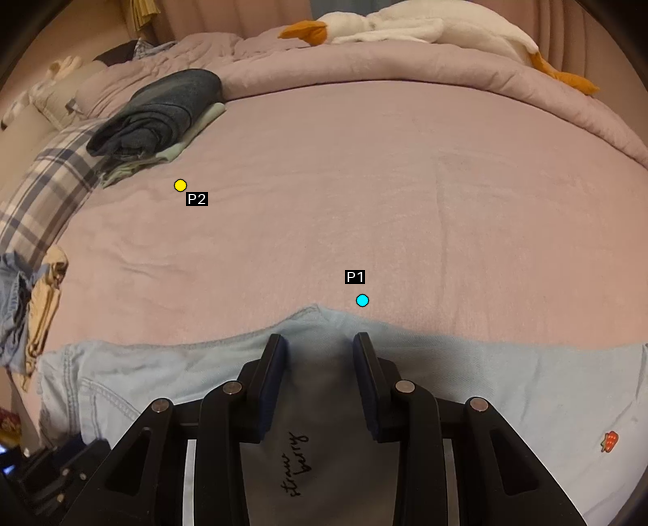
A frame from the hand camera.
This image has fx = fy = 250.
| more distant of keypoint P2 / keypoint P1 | Keypoint P2 |
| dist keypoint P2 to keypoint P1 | 245 mm |
